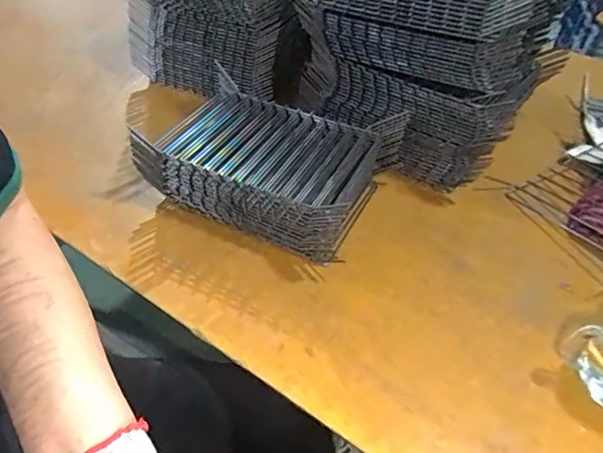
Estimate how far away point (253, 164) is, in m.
0.641
